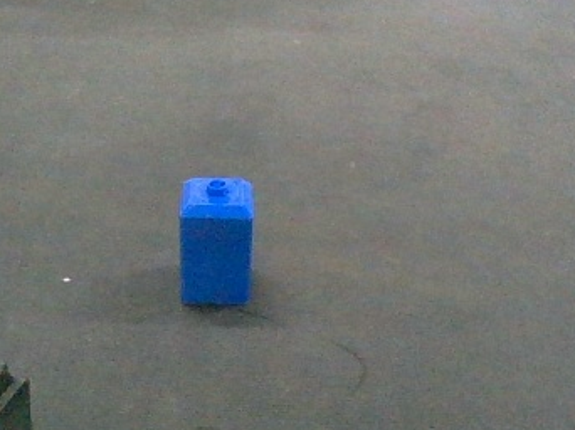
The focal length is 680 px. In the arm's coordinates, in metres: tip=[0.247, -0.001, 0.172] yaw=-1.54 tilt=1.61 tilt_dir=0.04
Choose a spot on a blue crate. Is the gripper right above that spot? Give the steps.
Blue crate: at (216, 204)
Going straight down, the gripper lands: below the picture
Error right in the picture ≈ -0.027 m
Error up in the picture ≈ 0.299 m
Picture right, in the arm's axes = (cos(yaw), sin(yaw)) = (cos(-1.54), sin(-1.54)) = (0.031, -1.000)
Picture up, in the arm's axes = (-sin(yaw), cos(yaw)) = (1.000, 0.031)
Move = error right × picture right + error up × picture up = -0.027 × (0.031, -1.000) + 0.299 × (1.000, 0.031) = (0.298, 0.036) m
Target = tip + move = (0.247, -0.001) + (0.298, 0.036) = (0.545, 0.035) m
Distance to move = √(0.298² + 0.036²) = 0.300 m
Lined up (within 0.02 m)? 0.300 ≥ 0.02, so no
